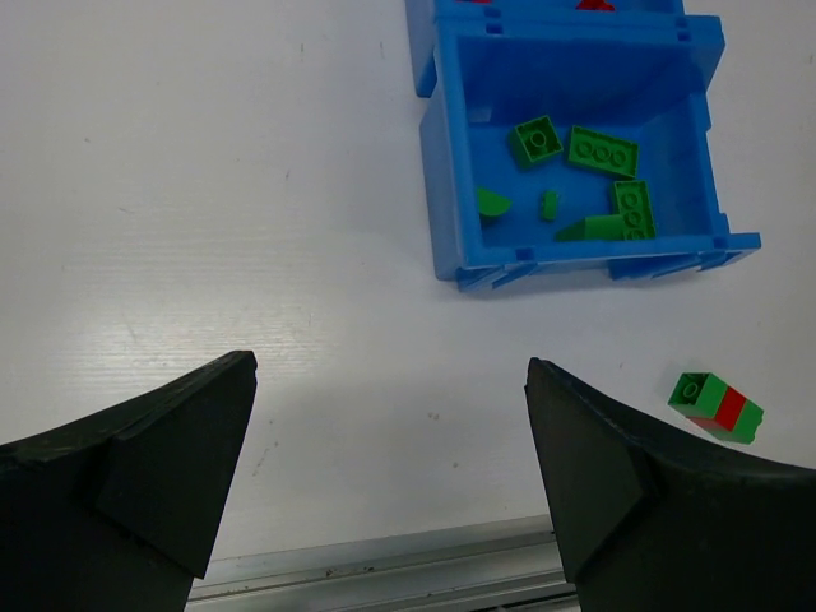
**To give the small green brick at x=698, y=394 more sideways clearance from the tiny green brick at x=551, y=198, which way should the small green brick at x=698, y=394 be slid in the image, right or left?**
right

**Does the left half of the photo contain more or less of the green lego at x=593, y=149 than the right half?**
less

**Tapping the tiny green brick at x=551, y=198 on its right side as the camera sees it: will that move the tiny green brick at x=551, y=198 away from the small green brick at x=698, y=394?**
yes

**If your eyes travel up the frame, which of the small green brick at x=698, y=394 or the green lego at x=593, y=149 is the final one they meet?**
the green lego

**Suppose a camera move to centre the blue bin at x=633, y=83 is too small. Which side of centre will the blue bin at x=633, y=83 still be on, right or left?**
right

